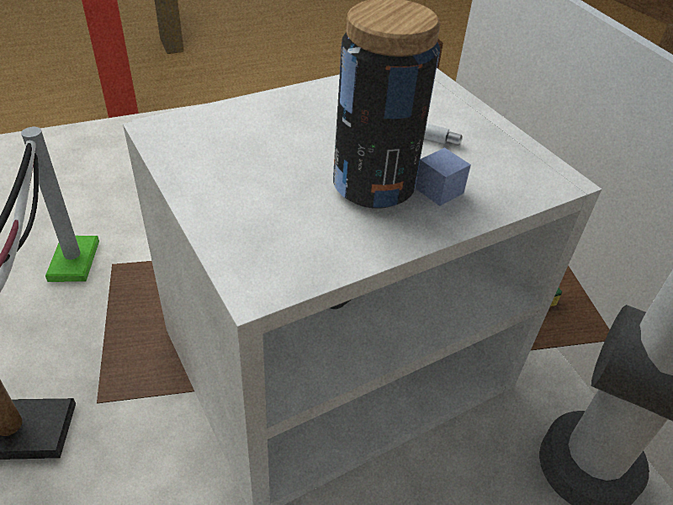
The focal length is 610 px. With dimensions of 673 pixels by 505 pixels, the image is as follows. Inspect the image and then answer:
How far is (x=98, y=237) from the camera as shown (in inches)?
34.36

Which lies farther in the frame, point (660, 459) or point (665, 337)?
point (660, 459)

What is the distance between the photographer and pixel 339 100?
45.3 centimetres

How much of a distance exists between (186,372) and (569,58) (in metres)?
0.814

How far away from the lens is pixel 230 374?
1.547ft

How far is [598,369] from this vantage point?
1.811 ft

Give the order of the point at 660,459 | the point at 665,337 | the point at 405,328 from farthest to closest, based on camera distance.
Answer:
the point at 660,459 → the point at 405,328 → the point at 665,337

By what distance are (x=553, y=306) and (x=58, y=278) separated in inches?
26.33

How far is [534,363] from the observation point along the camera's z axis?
0.766 m

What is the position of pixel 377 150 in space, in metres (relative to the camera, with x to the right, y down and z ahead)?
(0.030, -0.075, 0.451)

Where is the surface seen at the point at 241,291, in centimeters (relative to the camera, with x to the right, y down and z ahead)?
(-6.5, 2.7, 42.1)

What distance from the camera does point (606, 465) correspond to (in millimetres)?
602

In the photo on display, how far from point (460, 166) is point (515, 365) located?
30.0 centimetres

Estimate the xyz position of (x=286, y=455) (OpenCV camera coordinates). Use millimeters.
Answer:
(-52, 212, 637)

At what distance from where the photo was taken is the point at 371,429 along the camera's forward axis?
66.5 centimetres

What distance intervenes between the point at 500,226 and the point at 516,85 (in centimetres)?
80.0

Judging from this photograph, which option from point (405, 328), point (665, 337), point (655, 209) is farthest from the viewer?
point (655, 209)

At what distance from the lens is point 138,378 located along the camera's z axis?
2.350 feet

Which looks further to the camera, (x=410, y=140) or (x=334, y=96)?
(x=334, y=96)

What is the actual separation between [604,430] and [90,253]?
2.198ft

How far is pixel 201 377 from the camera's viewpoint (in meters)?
0.622

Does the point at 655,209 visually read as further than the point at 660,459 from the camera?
No

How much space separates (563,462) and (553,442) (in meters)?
0.023
